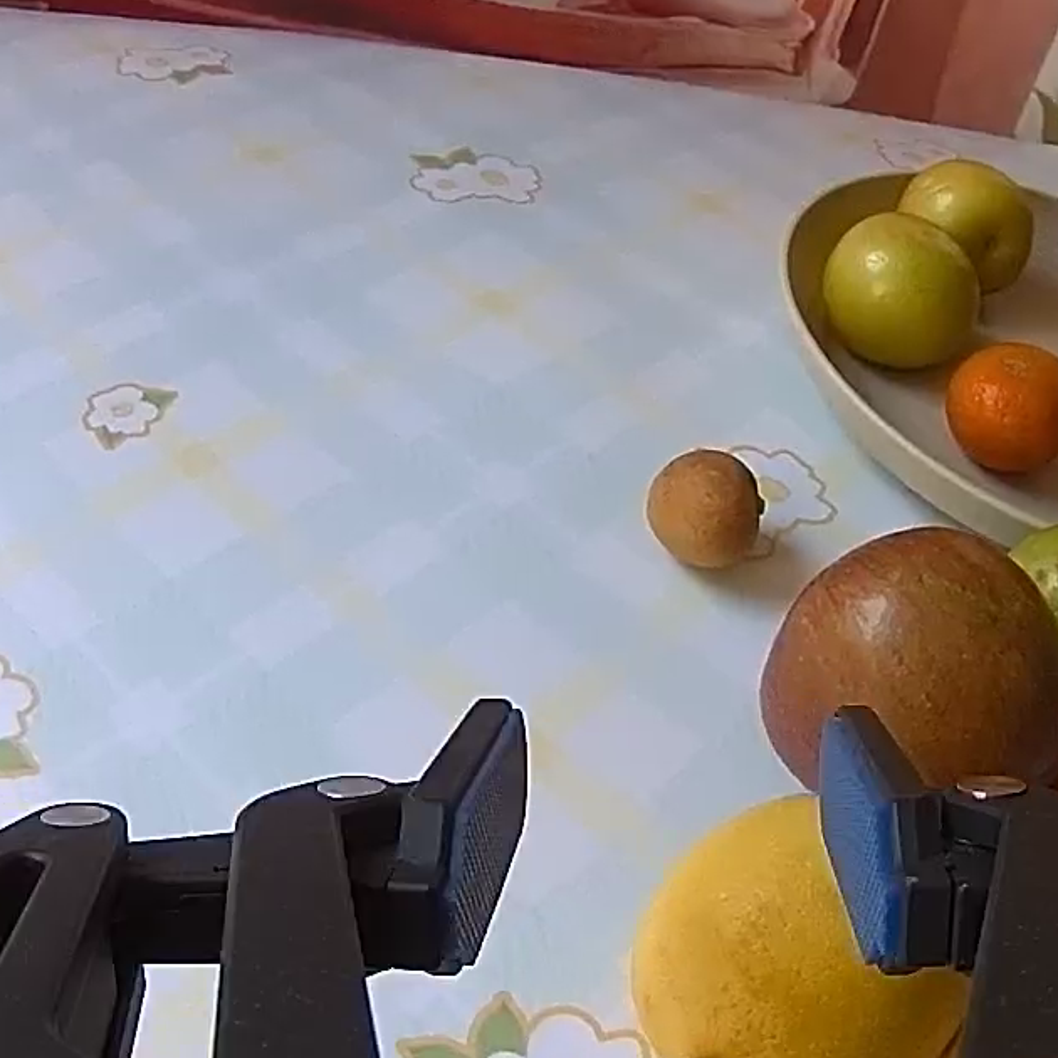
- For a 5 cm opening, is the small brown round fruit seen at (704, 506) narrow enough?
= Yes
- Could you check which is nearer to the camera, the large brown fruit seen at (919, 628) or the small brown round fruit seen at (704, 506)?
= large brown fruit
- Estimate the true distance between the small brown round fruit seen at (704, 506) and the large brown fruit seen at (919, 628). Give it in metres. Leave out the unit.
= 0.082
